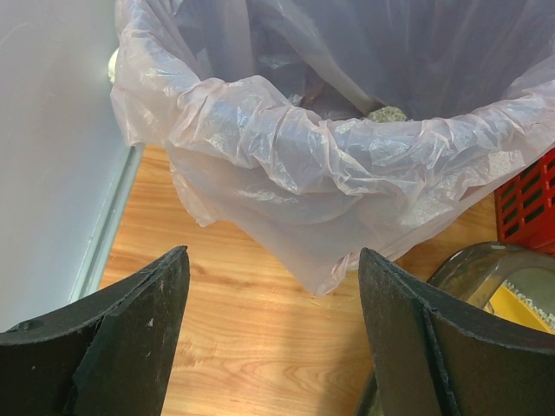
Is the bag-lined bin at (354, 147) or is the surface at (78, 268) the farther one from the camera?
surface at (78, 268)
Would the surface at (171, 46) be more than 10 inches from the camera in this shot?
No.
Which one is deeper in the image, the surface at (255, 304) or the surface at (120, 99)?
surface at (255, 304)
Now find how far the surface at (255, 304) is from the bag-lined bin at (354, 147). Give it in inches. A rough figure will do. Leave out the unit.
11
depth of the surface at (51, 105)
Give it in inches. A rough figure will do. Leave out the unit.
16
Estimate the distance from the camera to the surface at (18, 269). Give it in inches. A rough figure will do. Leave out the unit.
15
